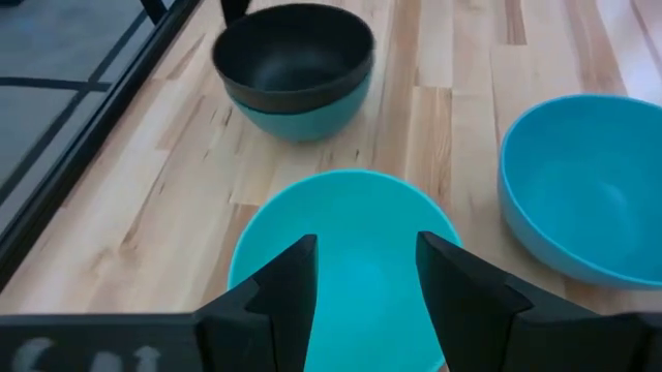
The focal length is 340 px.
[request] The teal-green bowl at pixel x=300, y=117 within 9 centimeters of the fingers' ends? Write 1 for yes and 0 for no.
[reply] 0
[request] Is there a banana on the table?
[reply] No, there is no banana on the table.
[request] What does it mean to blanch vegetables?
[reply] Boil briefly, then cool in ice water
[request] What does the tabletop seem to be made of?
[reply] The tabletop seems to be made of wood.
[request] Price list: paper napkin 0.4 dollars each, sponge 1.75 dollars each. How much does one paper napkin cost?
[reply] 0.4 dollars
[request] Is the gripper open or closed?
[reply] It is open
